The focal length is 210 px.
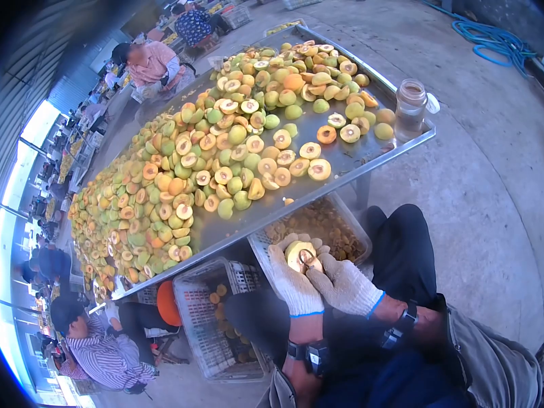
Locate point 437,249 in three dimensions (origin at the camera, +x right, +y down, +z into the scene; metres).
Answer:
(0.759, 0.209, 0.725)

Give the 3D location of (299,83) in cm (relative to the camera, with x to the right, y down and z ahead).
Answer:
(9.1, -44.5, 67.8)

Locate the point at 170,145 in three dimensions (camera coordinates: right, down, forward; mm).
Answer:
(-401, -231, 734)

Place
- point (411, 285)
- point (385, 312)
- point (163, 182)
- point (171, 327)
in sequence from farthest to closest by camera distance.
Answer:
point (171, 327) → point (163, 182) → point (411, 285) → point (385, 312)

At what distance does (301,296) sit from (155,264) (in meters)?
0.638

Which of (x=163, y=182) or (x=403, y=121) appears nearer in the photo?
(x=403, y=121)

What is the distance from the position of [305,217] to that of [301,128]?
400 millimetres

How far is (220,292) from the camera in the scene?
1031 millimetres

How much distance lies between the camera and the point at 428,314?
0.850 feet

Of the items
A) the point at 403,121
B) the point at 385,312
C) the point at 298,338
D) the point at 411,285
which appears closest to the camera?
the point at 385,312

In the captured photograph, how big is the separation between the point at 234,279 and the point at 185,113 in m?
0.668

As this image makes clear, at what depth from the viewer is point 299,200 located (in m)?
0.578

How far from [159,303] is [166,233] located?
0.575 meters

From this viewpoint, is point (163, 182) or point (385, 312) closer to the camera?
point (385, 312)

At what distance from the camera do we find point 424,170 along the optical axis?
88.0cm

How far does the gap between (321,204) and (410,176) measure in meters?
0.504

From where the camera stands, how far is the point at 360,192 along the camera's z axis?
3.127 feet

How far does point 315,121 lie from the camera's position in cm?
70.9

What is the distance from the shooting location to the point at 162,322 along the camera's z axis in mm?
1040

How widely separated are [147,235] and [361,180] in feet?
3.318

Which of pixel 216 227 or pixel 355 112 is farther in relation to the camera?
pixel 216 227

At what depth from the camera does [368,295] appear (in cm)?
30.0

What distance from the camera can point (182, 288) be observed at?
2.984ft
